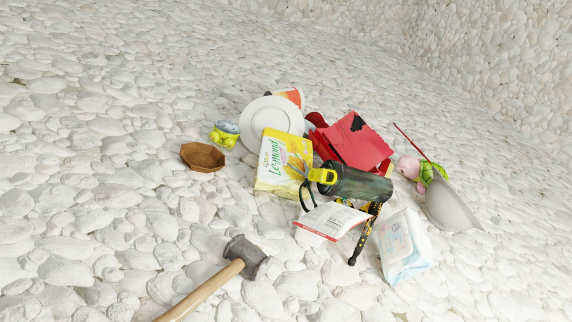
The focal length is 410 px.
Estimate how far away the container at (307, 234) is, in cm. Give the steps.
Opposite edges: (300, 209), (324, 240)
Physical span ≈ 9.9 cm
Apparent span = √((324 - 300)² + (240 - 209)²) = 39 px
Distance = focal length × physical span / apparent span = 410 × 9.9 / 39 = 104.1 cm
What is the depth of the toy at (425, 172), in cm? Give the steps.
Opposite edges: (395, 164), (448, 180)
Physical span ≈ 20.1 cm
Apparent span = √((448 - 395)² + (180 - 164)²) = 55 px
Distance = focal length × physical span / apparent span = 410 × 20.1 / 55 = 149.8 cm
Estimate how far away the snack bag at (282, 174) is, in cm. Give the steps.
Opposite edges: (291, 133), (274, 194)
Physical span ≈ 18.0 cm
Apparent span = √((291 - 274)² + (194 - 133)²) = 63 px
Distance = focal length × physical span / apparent span = 410 × 18.0 / 63 = 117.1 cm
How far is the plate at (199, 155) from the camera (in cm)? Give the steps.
Opposite edges: (179, 153), (225, 162)
Physical span ≈ 12.7 cm
Apparent span = √((225 - 179)² + (162 - 153)²) = 47 px
Distance = focal length × physical span / apparent span = 410 × 12.7 / 47 = 110.8 cm
